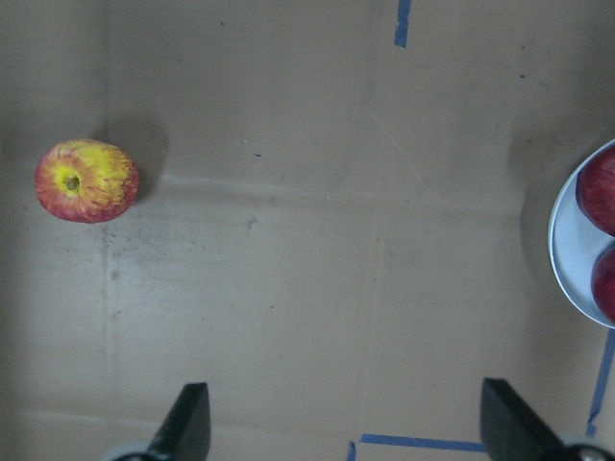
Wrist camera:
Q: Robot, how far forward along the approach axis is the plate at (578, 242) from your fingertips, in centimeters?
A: 25.0 centimeters in the pointing direction.
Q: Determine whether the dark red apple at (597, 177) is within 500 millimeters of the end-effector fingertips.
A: yes
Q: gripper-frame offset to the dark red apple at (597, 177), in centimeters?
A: Move the gripper 21.7 centimeters to the right, 8.3 centimeters up and 20.2 centimeters forward.
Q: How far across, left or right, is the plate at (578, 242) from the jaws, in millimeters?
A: That's 234 millimeters to the right.
